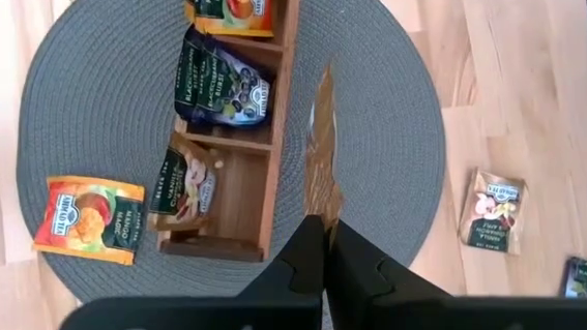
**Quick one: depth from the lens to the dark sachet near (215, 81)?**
246 mm.

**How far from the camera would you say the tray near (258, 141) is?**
265 mm.

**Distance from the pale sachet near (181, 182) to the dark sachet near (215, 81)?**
78 mm.

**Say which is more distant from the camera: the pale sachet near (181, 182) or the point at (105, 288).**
The point at (105, 288).

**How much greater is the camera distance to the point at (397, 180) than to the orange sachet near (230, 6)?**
60 mm.

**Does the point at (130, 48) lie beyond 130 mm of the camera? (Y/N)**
Y.

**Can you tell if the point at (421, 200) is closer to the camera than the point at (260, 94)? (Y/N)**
N.

